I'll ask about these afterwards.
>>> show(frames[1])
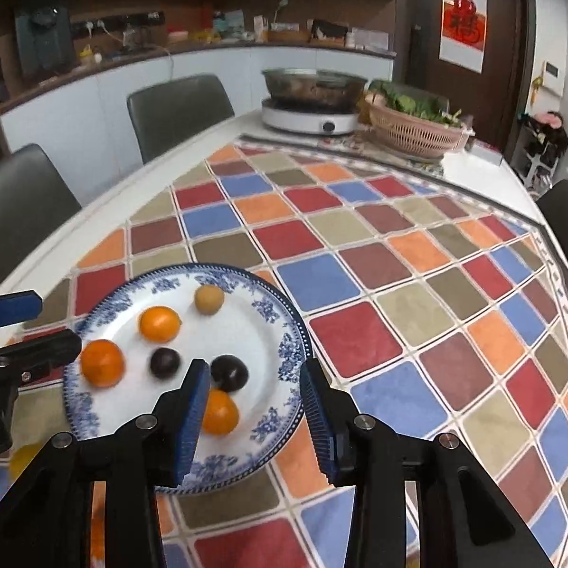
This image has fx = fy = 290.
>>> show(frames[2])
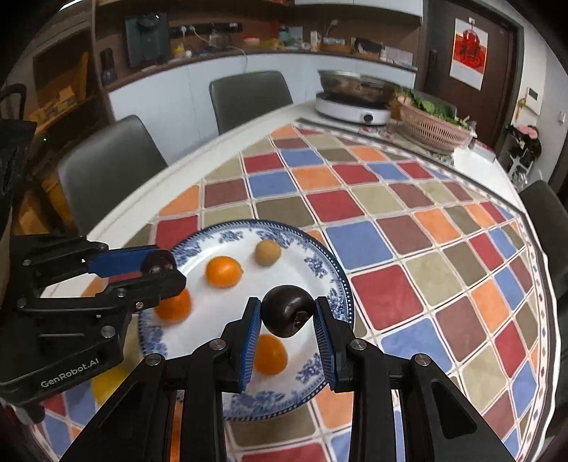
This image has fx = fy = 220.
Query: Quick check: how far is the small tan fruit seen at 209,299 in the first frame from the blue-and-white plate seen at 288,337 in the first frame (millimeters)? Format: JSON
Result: {"answer_mm": 78}
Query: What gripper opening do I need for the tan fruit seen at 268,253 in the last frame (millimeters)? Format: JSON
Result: {"answer_mm": 30}
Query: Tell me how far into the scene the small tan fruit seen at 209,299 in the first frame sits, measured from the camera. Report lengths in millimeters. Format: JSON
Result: {"answer_mm": 259}
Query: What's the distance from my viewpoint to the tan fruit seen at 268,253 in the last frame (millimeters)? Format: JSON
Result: {"answer_mm": 225}
